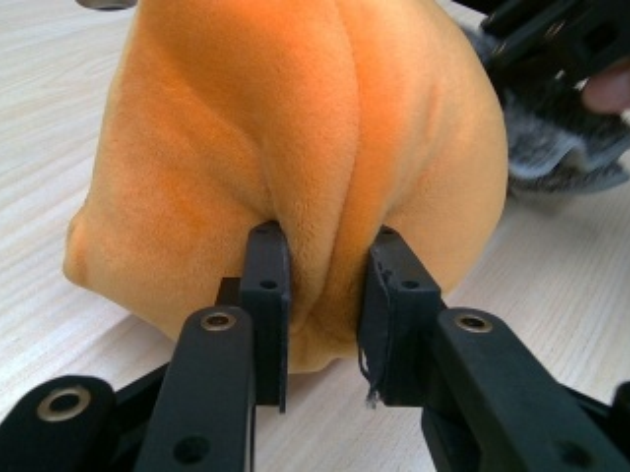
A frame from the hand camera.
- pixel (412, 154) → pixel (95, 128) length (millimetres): 190
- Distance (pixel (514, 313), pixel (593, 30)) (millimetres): 111
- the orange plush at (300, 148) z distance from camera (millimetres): 94
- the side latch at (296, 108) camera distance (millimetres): no side latch in this image
